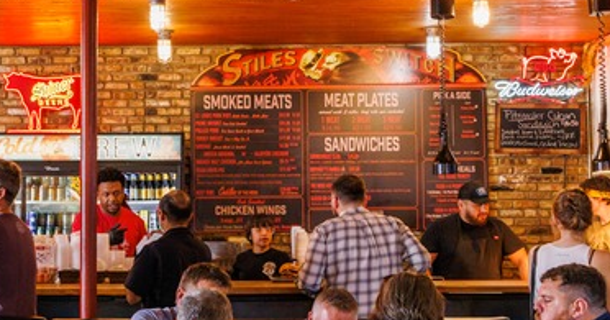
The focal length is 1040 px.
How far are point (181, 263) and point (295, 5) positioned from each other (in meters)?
3.05

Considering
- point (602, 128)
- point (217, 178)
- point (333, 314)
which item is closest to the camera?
point (333, 314)

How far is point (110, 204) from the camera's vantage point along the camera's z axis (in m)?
7.52

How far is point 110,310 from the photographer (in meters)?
6.72

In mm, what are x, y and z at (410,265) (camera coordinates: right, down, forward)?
(592, 591, 5920)

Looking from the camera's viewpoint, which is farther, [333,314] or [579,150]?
[579,150]

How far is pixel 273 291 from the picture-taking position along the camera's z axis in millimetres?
6787

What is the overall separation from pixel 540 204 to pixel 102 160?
13.4 ft

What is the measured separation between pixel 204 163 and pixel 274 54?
3.93 feet

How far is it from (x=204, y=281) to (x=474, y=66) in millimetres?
6322

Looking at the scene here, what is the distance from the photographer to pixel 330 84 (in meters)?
9.70

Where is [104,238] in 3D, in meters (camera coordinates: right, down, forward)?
(-1.45, 0.57, 7.45)

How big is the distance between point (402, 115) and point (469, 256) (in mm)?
2472

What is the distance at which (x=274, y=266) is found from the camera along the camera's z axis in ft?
25.5

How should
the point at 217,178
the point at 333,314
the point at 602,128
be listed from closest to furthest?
1. the point at 333,314
2. the point at 602,128
3. the point at 217,178

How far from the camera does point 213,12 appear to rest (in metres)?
8.10

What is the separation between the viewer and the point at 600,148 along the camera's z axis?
26.3 ft

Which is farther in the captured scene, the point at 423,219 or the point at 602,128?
the point at 423,219

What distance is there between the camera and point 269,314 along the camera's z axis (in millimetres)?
6849

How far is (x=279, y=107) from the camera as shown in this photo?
9.66 metres

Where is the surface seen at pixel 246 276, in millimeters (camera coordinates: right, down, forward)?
(-440, 878, 7835)

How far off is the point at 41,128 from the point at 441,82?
11.9 feet
